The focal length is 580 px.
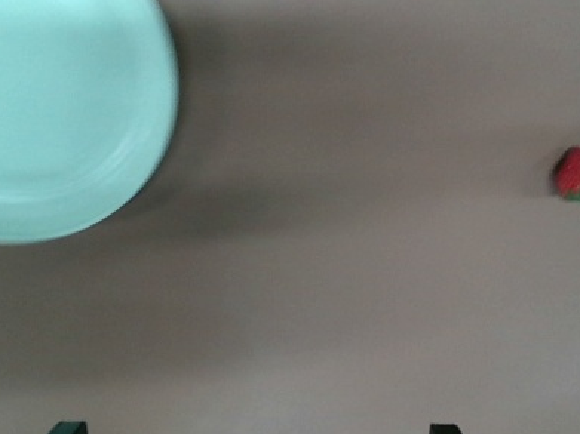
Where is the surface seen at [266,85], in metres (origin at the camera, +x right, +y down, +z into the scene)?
(-0.015, -0.083, 0.360)

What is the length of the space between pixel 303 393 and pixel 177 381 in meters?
0.106

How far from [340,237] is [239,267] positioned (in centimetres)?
7.7

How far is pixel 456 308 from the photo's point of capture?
1.544 ft

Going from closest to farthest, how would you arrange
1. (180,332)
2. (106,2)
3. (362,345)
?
(106,2) → (180,332) → (362,345)

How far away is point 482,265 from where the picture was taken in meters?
0.454

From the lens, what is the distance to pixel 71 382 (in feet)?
1.452

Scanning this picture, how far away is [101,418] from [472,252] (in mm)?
325

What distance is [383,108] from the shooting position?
1.246 ft

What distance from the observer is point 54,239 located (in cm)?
38.6

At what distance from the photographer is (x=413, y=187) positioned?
411 mm

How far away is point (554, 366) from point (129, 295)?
0.382m

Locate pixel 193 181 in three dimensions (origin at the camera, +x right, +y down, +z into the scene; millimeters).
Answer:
(-64, -24, 382)

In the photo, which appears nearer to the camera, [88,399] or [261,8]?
[261,8]

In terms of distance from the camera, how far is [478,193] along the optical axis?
0.422 metres

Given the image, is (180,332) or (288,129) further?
(180,332)

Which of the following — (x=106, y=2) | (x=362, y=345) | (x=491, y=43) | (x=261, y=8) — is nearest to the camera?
(x=106, y=2)

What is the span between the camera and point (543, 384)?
0.530 metres

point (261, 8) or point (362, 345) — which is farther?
point (362, 345)

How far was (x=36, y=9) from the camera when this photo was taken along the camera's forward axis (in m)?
0.316

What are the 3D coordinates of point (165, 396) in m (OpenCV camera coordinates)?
(-0.100, 0.145, 0.464)
